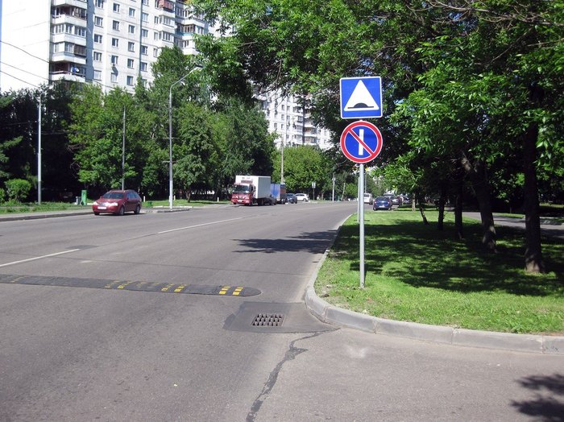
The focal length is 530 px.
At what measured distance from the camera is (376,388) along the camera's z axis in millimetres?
4711

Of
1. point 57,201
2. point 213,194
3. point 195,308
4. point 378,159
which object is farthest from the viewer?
point 213,194

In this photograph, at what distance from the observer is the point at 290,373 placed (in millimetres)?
5074

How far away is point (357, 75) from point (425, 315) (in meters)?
6.93

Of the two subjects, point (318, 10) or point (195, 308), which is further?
point (318, 10)

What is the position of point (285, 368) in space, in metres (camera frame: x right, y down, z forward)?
(0.04, 1.56, 5.21)

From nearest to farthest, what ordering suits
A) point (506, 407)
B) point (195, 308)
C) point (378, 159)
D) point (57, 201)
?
point (506, 407), point (195, 308), point (378, 159), point (57, 201)

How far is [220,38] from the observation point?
12820 mm

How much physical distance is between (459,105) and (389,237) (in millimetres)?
11787

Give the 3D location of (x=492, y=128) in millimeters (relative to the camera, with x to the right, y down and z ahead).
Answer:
(3511, -1376, 8750)

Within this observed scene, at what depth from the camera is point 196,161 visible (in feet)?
197

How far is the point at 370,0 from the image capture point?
10.3 meters

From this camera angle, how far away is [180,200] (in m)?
62.1

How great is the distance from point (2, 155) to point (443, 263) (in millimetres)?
42714

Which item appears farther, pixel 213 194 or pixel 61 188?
pixel 213 194

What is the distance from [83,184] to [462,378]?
58.1 metres

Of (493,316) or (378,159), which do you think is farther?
(378,159)

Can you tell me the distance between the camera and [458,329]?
6102 mm

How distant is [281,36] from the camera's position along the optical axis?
38.6 ft

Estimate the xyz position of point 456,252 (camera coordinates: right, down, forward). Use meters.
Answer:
(4.91, 1.17, 14.79)

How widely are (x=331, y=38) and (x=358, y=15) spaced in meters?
0.74

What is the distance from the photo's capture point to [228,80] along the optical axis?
13.1m

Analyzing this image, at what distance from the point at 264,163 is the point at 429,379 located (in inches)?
2893
